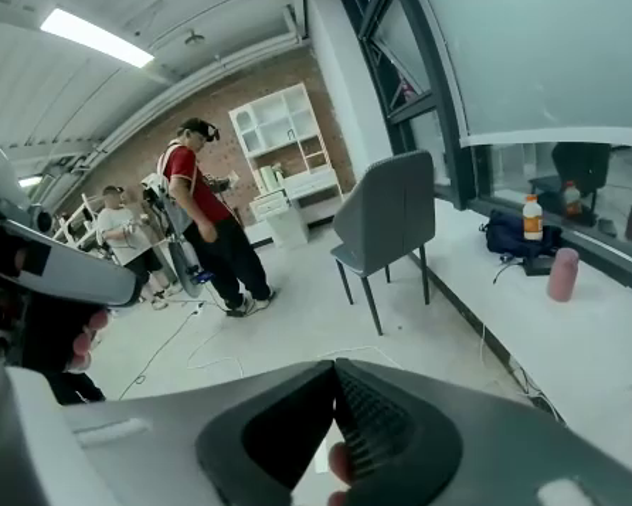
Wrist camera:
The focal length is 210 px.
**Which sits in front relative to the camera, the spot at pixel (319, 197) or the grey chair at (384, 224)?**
The grey chair at (384, 224)

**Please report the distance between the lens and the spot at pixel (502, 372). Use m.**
0.592 meters

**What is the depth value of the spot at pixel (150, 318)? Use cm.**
229.3 centimeters

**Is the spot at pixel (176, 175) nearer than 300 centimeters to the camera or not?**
Yes

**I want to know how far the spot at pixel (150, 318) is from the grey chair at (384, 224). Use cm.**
295.6 centimeters

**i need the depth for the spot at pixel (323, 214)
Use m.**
3.289 meters

